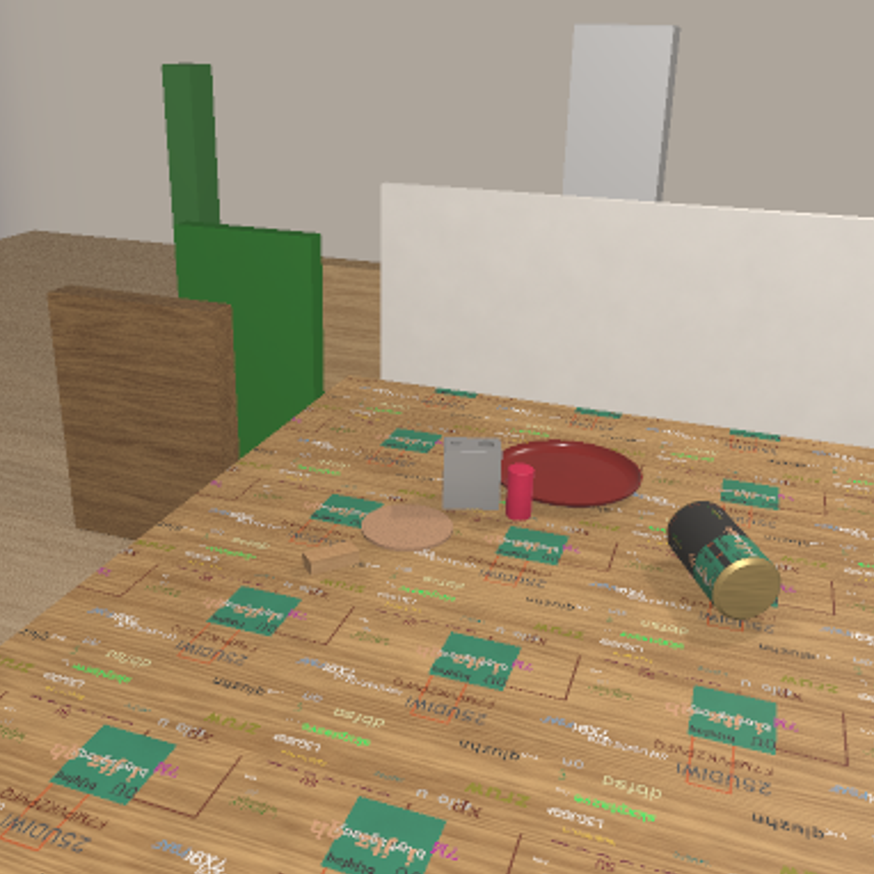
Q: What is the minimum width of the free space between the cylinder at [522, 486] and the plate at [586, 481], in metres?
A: 0.008
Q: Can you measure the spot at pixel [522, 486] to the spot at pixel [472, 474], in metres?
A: 0.060
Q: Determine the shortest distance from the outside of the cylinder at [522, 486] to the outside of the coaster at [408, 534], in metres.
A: 0.065
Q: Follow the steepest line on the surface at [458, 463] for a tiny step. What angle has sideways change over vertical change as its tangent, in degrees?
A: 2
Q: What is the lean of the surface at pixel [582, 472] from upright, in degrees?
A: 90
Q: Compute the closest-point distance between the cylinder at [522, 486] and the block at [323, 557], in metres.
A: 0.188
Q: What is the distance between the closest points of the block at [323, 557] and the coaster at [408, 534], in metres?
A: 0.030
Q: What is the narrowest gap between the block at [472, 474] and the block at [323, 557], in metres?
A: 0.142
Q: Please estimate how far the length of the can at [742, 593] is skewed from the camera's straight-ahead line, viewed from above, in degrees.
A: 9
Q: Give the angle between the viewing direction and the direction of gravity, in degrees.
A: 67
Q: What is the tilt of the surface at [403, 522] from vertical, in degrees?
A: 90
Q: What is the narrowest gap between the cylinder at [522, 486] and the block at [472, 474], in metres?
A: 0.009
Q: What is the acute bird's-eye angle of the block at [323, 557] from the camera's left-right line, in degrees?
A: 29
